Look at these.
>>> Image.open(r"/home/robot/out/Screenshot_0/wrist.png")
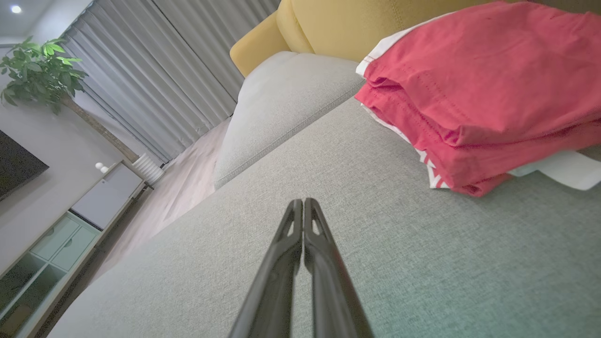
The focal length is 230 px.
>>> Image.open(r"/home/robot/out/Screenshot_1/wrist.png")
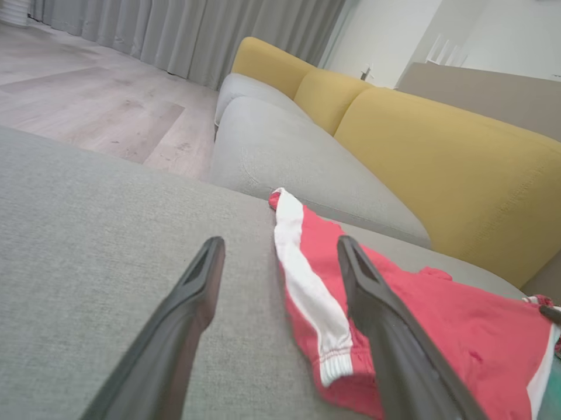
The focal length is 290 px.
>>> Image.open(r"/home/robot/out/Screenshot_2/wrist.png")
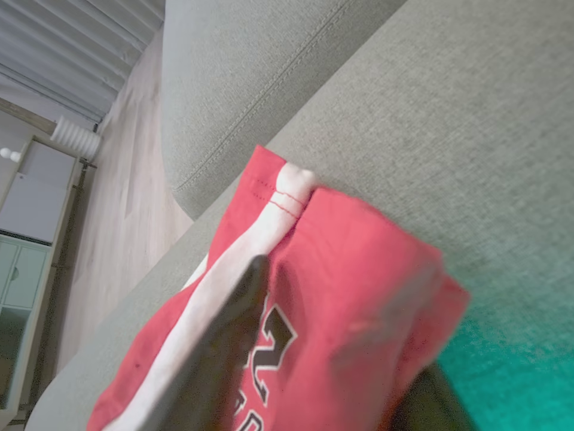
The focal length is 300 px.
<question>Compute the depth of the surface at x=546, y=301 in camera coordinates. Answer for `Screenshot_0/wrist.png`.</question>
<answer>about 11 centimetres</answer>
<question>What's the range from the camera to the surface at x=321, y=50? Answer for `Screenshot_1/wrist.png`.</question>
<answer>about 337 centimetres</answer>
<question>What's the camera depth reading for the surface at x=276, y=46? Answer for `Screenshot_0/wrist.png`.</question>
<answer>about 242 centimetres</answer>
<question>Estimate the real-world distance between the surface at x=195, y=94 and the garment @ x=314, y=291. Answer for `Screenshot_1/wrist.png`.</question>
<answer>about 289 centimetres</answer>
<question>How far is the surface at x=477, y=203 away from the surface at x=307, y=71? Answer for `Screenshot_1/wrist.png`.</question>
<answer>about 226 centimetres</answer>
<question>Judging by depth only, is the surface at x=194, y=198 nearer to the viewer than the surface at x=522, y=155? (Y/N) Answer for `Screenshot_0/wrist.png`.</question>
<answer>N</answer>
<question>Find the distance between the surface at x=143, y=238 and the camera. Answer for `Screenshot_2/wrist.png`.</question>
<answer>about 134 centimetres</answer>
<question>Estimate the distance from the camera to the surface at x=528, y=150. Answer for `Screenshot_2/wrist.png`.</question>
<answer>about 8 centimetres</answer>
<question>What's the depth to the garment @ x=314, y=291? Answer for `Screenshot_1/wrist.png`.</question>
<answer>about 21 centimetres</answer>
